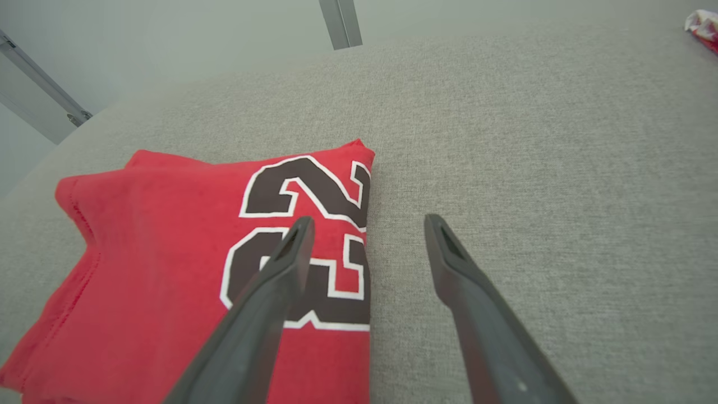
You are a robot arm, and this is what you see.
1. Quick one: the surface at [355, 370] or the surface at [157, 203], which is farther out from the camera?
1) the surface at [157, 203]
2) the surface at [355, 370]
1
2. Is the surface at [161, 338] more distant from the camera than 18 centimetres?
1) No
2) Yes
1
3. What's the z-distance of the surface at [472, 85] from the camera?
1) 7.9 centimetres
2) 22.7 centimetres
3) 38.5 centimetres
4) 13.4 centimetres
2
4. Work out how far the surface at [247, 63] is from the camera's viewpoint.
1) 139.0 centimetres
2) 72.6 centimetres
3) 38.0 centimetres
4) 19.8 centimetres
2
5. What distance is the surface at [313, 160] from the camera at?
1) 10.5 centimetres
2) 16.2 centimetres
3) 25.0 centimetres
2
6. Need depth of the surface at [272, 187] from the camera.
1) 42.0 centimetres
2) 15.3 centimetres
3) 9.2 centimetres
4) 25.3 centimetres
2
